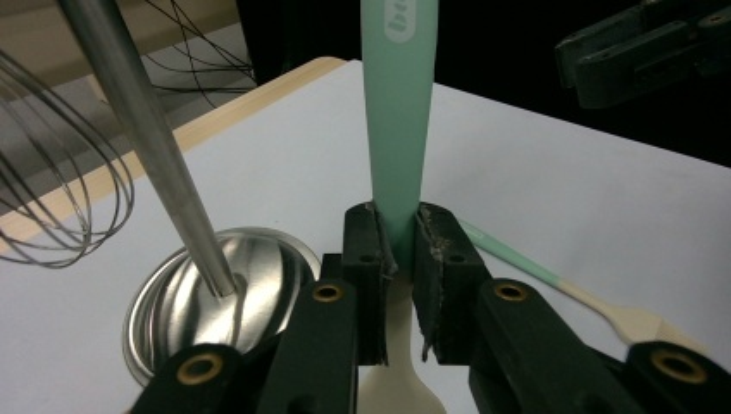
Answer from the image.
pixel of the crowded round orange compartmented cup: not in this picture
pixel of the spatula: 395,104
